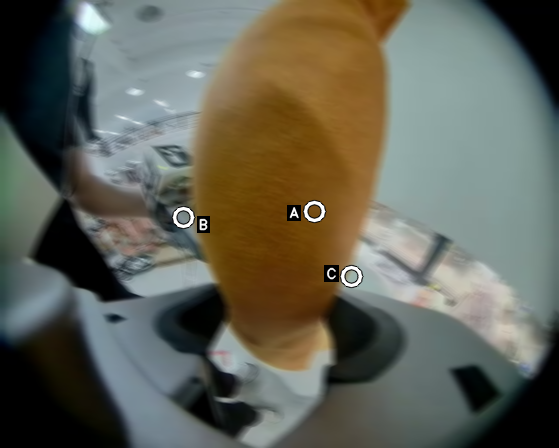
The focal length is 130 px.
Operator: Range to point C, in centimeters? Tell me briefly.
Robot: Roughly 65.4cm from the viewpoint.
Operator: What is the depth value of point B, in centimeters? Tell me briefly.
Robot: I'd say 13.4cm.
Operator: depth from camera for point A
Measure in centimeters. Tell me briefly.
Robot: Depth: 4.3cm.
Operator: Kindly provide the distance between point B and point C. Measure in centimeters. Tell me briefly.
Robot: ~79.8cm
